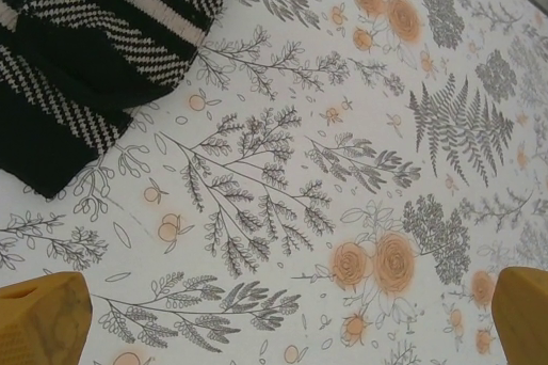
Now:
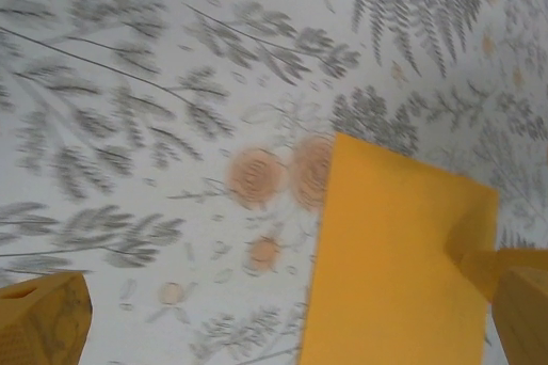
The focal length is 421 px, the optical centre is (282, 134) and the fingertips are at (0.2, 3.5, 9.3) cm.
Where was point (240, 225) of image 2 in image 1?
[338, 303]
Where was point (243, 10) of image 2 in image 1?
[341, 138]
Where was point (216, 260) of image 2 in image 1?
[322, 330]
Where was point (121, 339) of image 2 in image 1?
out of view
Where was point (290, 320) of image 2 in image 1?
out of view
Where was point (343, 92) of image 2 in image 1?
[410, 199]
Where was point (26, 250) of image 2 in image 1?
[205, 310]
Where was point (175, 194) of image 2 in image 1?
[296, 275]
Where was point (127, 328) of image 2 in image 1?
out of view
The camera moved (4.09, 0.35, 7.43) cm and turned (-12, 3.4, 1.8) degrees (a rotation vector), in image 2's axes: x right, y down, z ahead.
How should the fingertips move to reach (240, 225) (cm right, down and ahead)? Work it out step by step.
Match in image 1: (338, 303)
Lens distortion: small
With the camera's turn undone = (338, 303) rotated by (12, -3.4, -1.8) degrees = (314, 205)
Parallax in x = 314 − 240 = 74 px
Pixels from centre = 314 − 282 = 32 px
Depth = (focal length × move right − pixels from centre × move ahead) / parallax = (421 × 4.09 − 32 × 7.43) / 74 = (1721.89 − 237.76) / 74 = 1484.13 / 74 = 20.1 cm
Right of the camera = (x − centre x) × depth / focal length = (240 − 282) × 20.1 / 421 = -2.0 cm
Down from the camera = (y − centre y) × depth / focal length = (225 − 134) × 20.1 / 421 = 4.3 cm
From the fingertips = (right, down, depth) − fingertips = (-2.0, 4.3, 20.1) − (0.2, 3.5, 9.3) = (-2.2, 0.8, 10.8) cm
Would the fingertips close on that exact spot? no
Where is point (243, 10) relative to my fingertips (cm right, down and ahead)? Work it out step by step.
Match in image 1: (341, 138)
Lens distortion: small
With the camera's turn undone = (341, 138) rotated by (12, -3.4, -1.8) degrees = (315, 47)
Parallax in x = 315 − 243 = 72 px
Pixels from centre = 315 − 282 = 33 px
Depth = (focal length × move right − pixels from centre × move ahead) / parallax = (421 × 4.09 − 33 × 7.43) / 72 = (1721.89 − 245.19) / 72 = 1476.7 / 72 = 20.5 cm
Right of the camera = (x − centre x) × depth / focal length = (243 − 282) × 20.5 / 421 = -1.9 cm
Down from the camera = (y − centre y) × depth / focal length = (10 − 134) × 20.5 / 421 = -6.0 cm
From the fingertips = (right, down, depth) − fingertips = (-1.9, -6.0, 20.5) − (0.2, 3.5, 9.3) = (-2.1, -9.5, 11.2) cm
Would the fingertips close on that exact spot? no
